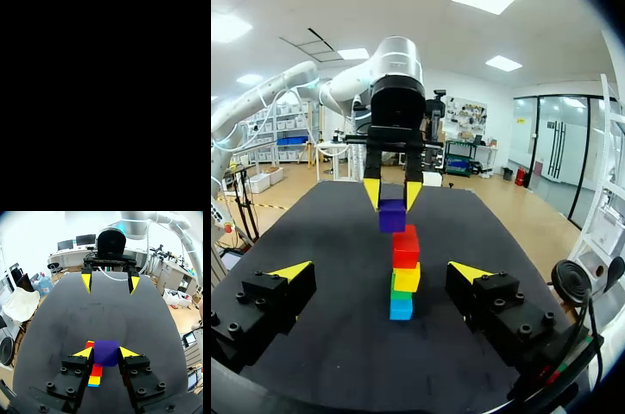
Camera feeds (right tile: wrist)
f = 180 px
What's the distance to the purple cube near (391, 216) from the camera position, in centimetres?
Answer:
20.4
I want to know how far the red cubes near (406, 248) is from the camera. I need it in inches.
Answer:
8.4
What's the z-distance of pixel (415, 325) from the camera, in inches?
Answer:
9.0
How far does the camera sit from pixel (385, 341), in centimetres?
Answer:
19.8
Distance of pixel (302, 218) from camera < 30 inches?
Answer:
yes
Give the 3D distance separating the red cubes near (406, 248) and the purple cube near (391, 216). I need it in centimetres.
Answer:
4.4
